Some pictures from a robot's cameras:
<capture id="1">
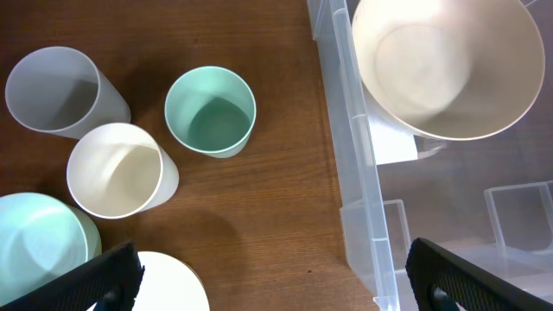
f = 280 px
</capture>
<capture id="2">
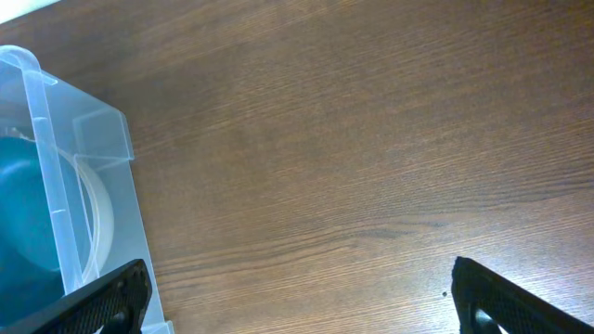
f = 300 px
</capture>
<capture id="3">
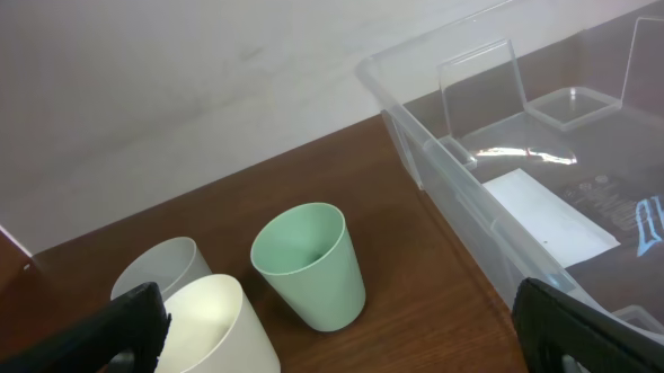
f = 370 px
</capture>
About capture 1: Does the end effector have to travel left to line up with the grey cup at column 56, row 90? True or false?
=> true
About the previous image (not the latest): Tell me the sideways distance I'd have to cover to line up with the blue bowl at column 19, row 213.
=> left 345 millimetres
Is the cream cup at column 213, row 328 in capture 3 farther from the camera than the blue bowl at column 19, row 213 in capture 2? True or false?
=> false
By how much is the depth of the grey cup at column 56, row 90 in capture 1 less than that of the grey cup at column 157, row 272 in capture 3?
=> 67 millimetres
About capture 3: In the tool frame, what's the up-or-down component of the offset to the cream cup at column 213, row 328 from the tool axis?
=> down 165 millimetres
